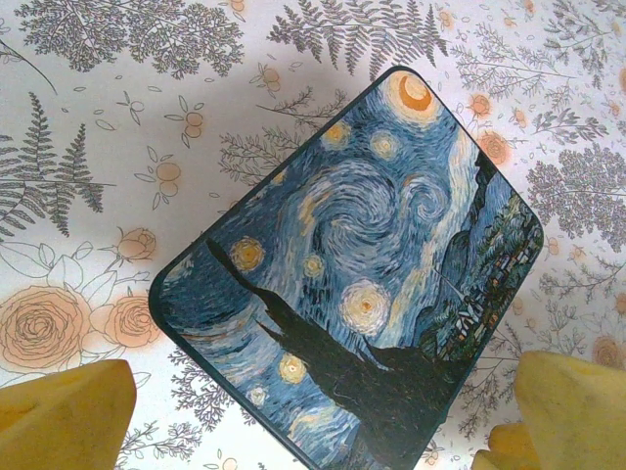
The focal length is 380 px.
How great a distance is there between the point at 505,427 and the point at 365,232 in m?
0.178

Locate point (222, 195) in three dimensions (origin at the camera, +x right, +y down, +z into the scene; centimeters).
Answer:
(-5.6, -2.4, 22.6)

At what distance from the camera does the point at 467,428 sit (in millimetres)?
256

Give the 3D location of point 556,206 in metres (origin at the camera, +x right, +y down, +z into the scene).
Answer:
(0.212, -0.026, 0.333)

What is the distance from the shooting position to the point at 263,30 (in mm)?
258

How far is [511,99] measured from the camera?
339 mm

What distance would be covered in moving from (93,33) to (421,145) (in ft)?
0.641

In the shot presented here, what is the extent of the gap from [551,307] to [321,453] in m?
0.250

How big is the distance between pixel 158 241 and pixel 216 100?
95 mm

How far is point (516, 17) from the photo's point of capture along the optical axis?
365 millimetres

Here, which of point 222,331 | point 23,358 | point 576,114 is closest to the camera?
point 222,331

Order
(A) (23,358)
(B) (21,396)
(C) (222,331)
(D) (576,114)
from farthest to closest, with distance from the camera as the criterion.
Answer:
(D) (576,114)
(A) (23,358)
(C) (222,331)
(B) (21,396)

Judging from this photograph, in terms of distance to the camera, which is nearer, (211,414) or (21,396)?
(21,396)

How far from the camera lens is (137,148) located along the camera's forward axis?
0.213 metres

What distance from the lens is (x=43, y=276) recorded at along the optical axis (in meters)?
0.185

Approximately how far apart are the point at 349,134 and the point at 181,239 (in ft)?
0.358

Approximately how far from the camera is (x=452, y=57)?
321 millimetres

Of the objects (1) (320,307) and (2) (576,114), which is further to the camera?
(2) (576,114)

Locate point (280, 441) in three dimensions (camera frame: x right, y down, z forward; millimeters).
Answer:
(-13, 76, 141)

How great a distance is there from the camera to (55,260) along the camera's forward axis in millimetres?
188

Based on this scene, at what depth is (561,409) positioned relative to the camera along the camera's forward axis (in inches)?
3.02

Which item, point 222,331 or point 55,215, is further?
point 55,215

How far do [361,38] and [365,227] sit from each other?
18.8 centimetres
